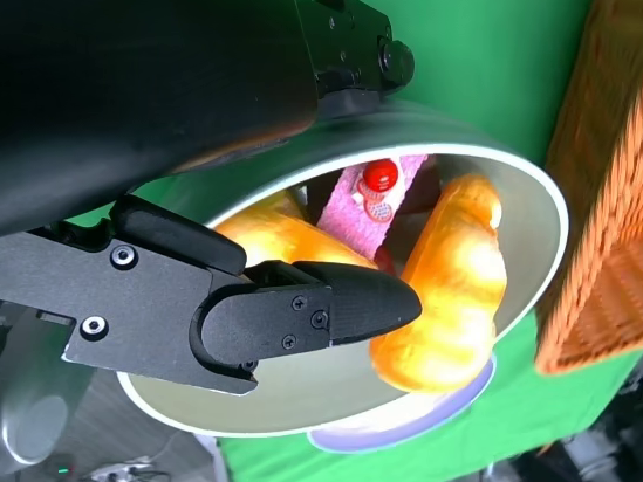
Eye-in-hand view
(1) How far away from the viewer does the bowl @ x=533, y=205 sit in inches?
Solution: 8.5 inches
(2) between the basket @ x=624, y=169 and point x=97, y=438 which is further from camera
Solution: point x=97, y=438
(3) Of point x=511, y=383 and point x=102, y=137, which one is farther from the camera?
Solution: point x=511, y=383
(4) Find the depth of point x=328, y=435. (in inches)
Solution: 19.4 inches
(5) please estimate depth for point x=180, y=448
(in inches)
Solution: 63.0 inches
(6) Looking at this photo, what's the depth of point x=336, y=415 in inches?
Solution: 11.3 inches
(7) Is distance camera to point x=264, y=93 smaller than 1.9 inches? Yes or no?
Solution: no
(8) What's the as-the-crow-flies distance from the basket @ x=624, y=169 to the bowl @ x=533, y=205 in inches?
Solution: 1.6 inches
